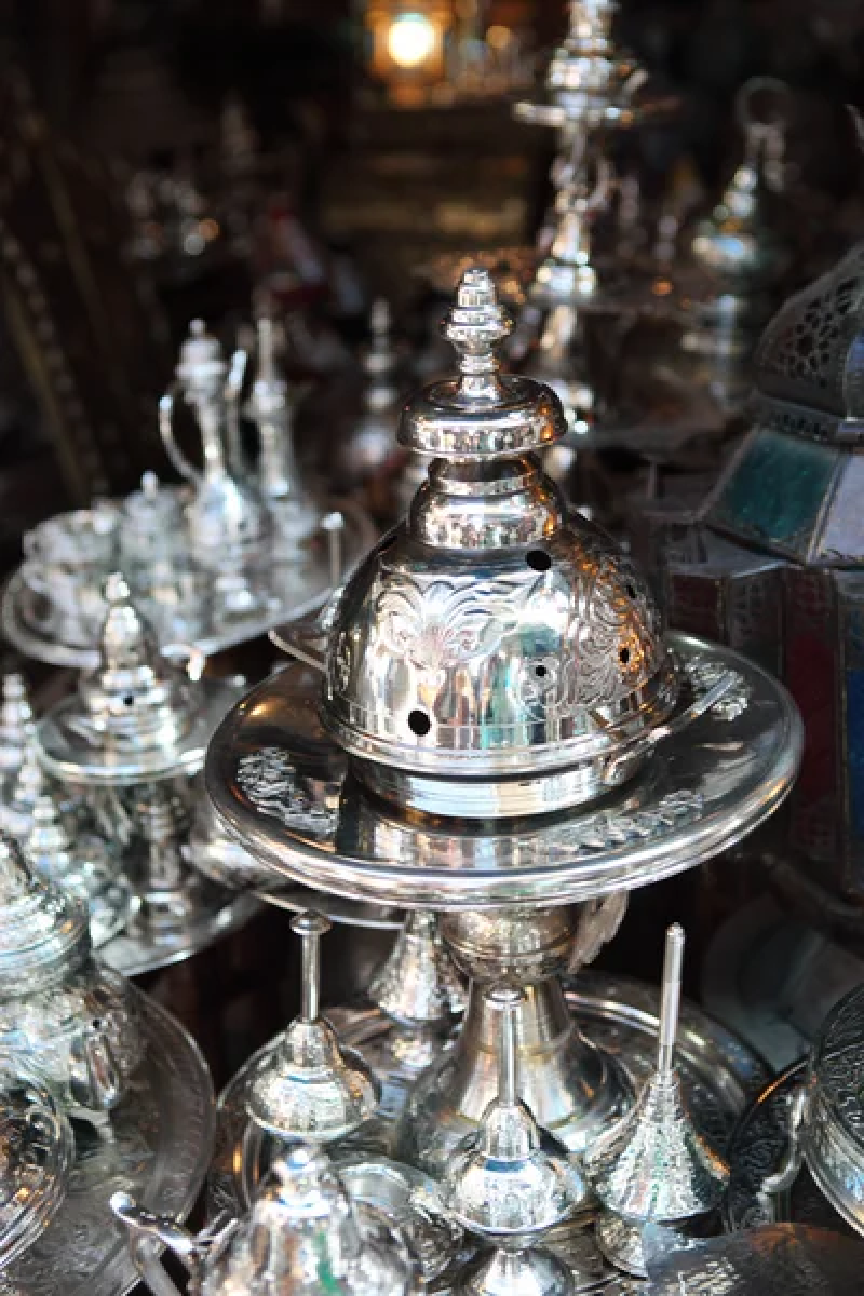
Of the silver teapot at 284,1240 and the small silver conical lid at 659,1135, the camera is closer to the silver teapot.
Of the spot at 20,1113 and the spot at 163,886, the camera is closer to the spot at 20,1113.
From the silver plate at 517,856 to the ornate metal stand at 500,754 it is 37 mm.
